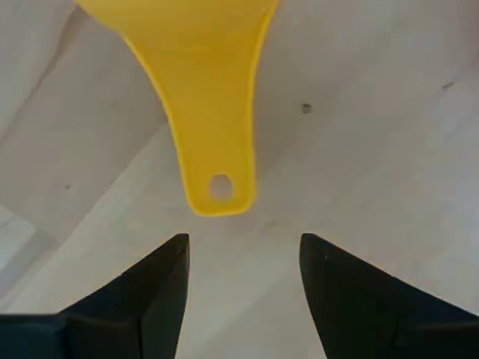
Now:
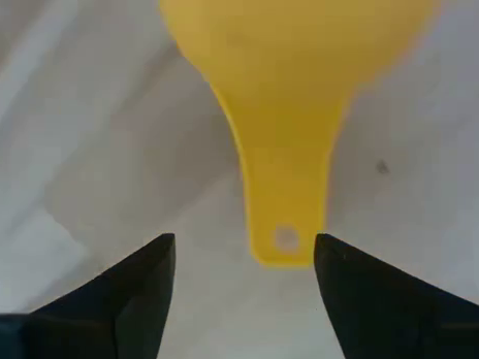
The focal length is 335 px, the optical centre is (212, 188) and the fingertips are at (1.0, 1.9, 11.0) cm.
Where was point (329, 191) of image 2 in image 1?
[257, 136]
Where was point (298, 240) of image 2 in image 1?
[233, 189]
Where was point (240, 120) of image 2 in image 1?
[161, 77]
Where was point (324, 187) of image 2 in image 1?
[248, 130]
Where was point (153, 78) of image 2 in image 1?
[66, 40]
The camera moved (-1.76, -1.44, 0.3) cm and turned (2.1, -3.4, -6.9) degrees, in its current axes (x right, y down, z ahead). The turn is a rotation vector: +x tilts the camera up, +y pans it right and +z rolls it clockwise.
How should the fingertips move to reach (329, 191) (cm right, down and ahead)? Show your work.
Same point in image 1: (257, 136)
Lens distortion: small
Corrected for the turn = (257, 136) rotated by (-2.1, 3.4, 6.9) degrees = (282, 155)
Disparity in x = 282 - 329 = -47 px
Pixels from centre = 282 - 212 = 70 px
Depth = (focal length × move right - pixels from centre × move ahead) / disparity = (335 × (-1.76) - 70 × 0.3) / (-47) = (-589.6 - 21) / (-47) = -610.6 / (-47) = 13.0 cm
Right of the camera = (x - centre x) × depth / focal length = (329 - 212) × 13.0 / 335 = 4.5 cm
Down from the camera = (y - centre y) × depth / focal length = (191 - 188) × 13.0 / 335 = 0.1 cm
Offset = (right, down, depth) - fingertips = (4.5, 0.1, 13.0) - (1.0, 1.9, 11.0) = (3.5, -1.8, 2.0) cm
Is that point where the fingertips would close? no
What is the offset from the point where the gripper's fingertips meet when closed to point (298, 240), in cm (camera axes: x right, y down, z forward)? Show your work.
Same point in image 1: (233, 189)
Lens distortion: small
Corrected for the turn = (233, 189) rotated by (-2.1, 3.4, 6.9) degrees = (252, 205)
Disparity in x = 252 - 298 = -46 px
Pixels from centre = 252 - 212 = 40 px
Depth = (focal length × move right - pixels from centre × move ahead) / disparity = (335 × (-1.76) - 40 × 0.3) / (-46) = (-589.6 - 12) / (-46) = -601.6 / (-46) = 13.1 cm
Right of the camera = (x - centre x) × depth / focal length = (298 - 212) × 13.1 / 335 = 3.4 cm
Down from the camera = (y - centre y) × depth / focal length = (240 - 188) × 13.1 / 335 = 2.0 cm
Offset = (right, down, depth) - fingertips = (3.4, 2.0, 13.1) - (1.0, 1.9, 11.0) = (2.4, 0.1, 2.1) cm
Is that point where the fingertips would close? no
